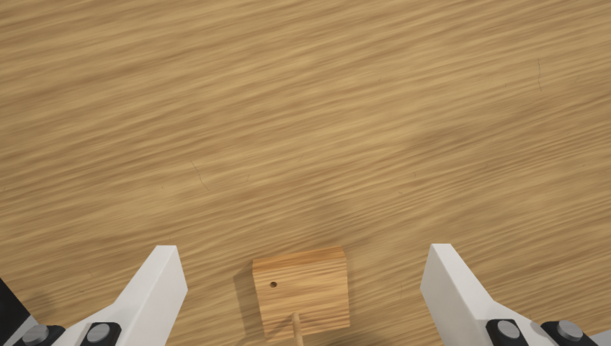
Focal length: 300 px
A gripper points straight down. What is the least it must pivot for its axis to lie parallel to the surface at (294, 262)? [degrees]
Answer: 2
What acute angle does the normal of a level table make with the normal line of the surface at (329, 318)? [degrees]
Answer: 0
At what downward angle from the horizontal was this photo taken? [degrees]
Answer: 68
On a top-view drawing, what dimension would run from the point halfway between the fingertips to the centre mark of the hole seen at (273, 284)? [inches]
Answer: 4.2
